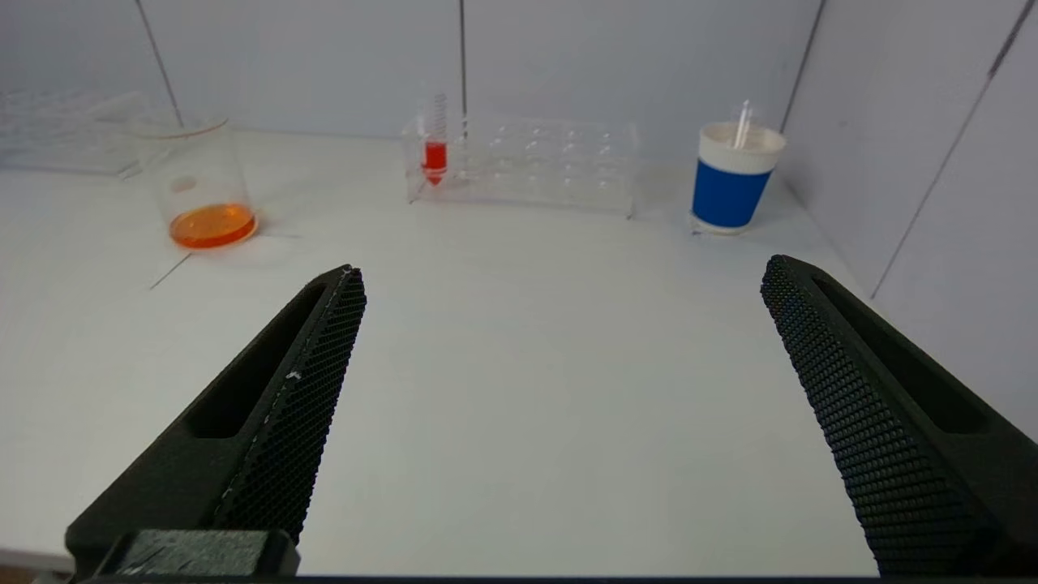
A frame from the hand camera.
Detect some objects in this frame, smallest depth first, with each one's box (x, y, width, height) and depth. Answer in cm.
- clear plastic cup: [131, 111, 127, 138]; 42.9 cm
- orange liquid: [169, 204, 88, 45]; 46.3 cm
- blue and white cup: [690, 122, 96, 112]; 48.7 cm
- test tube: [422, 92, 26, 94]; 54.9 cm

